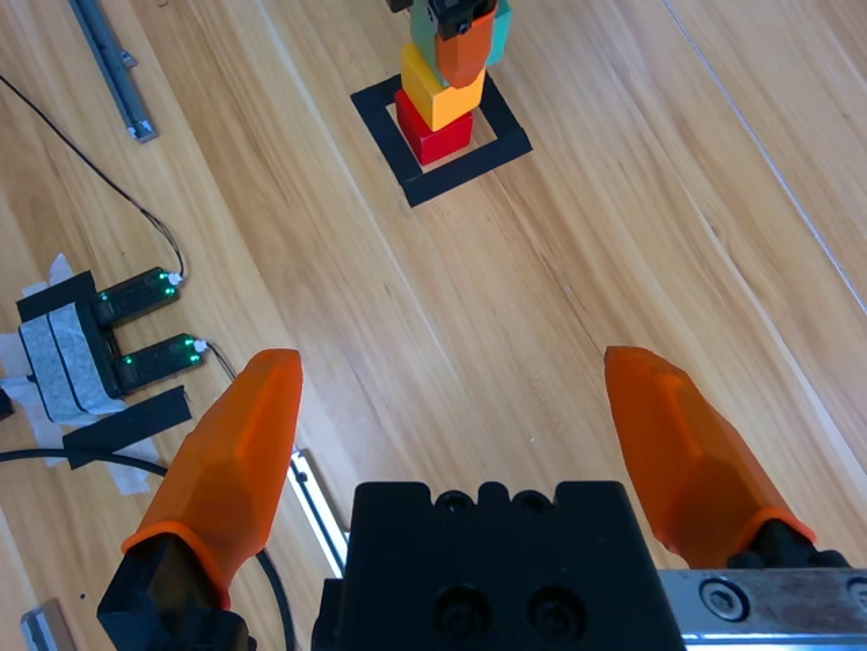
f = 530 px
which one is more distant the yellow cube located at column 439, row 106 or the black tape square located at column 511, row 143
the black tape square
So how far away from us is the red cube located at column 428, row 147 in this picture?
37.2 centimeters
